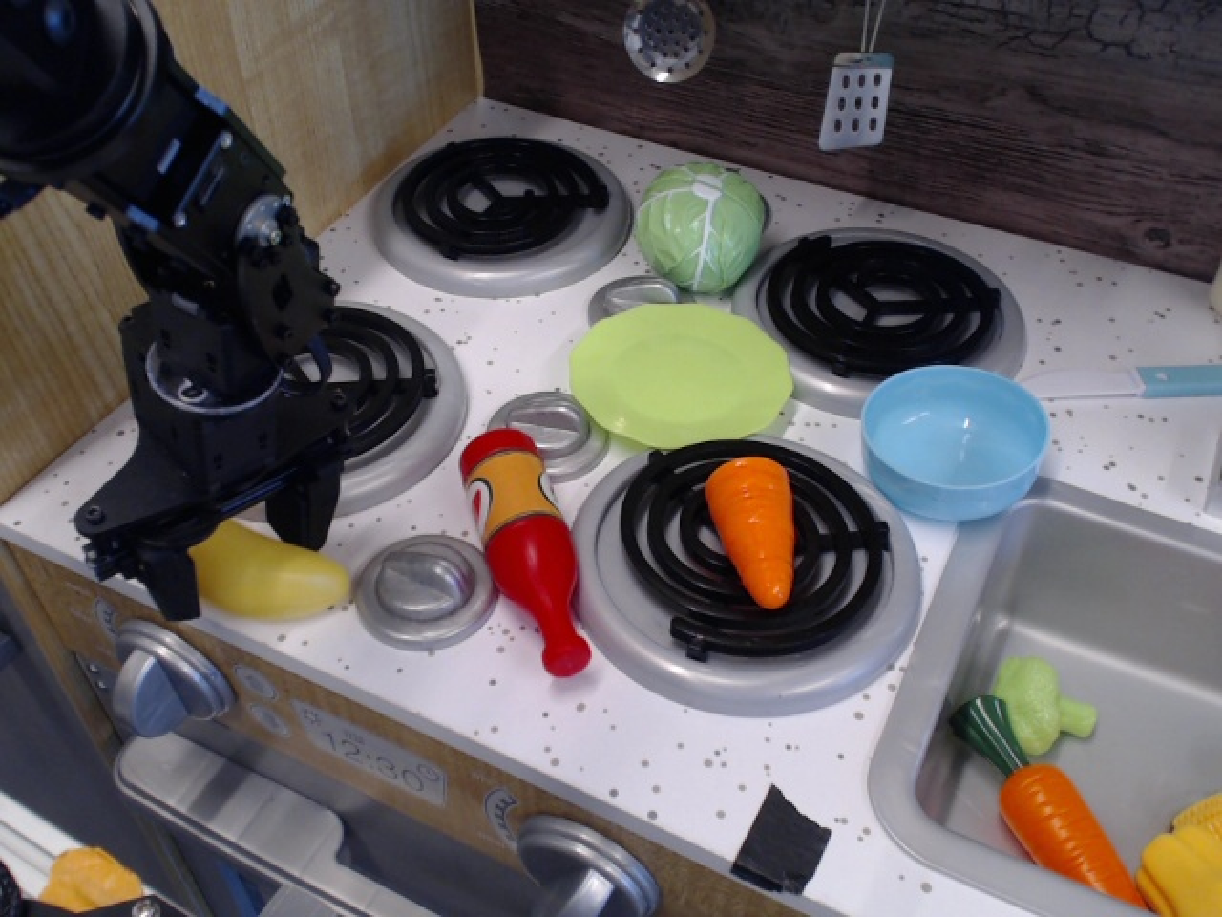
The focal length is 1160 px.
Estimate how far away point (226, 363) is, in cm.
33.5
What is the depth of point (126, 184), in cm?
26.0
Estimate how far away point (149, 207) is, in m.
0.273
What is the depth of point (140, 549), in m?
0.378
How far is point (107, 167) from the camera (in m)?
0.252
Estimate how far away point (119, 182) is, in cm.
25.8
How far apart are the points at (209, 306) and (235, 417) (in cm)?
3.9
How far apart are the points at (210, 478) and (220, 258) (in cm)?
9.9
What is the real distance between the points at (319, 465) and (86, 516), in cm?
8.0
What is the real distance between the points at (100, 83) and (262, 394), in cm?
13.9
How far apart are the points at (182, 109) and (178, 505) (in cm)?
15.0
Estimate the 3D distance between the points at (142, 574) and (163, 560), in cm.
1.6
